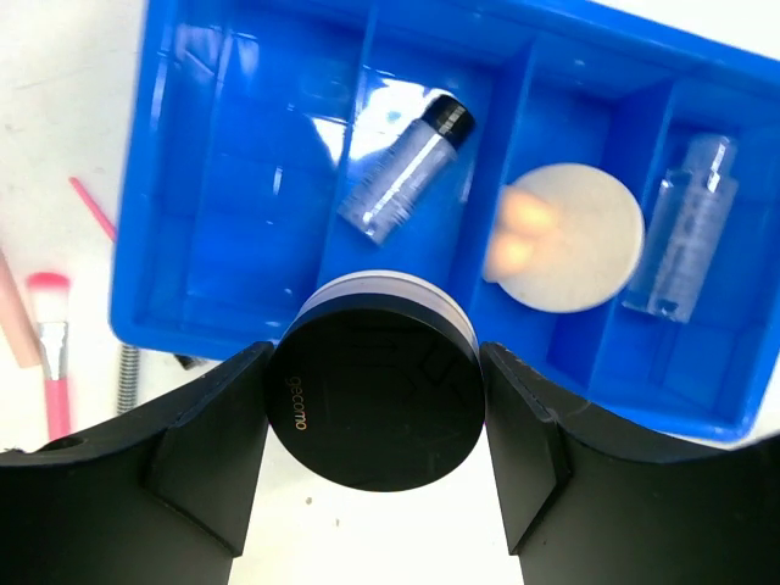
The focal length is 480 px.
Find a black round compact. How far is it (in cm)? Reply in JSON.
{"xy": [372, 408], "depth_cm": 12.8}
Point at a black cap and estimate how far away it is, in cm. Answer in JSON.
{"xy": [450, 118], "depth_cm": 26.5}
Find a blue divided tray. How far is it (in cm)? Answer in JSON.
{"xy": [183, 321], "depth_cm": 23.9}
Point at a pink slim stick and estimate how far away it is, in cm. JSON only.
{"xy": [92, 207], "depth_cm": 28.1}
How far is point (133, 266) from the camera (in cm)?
21.3
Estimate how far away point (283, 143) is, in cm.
28.6
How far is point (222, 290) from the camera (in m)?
0.297
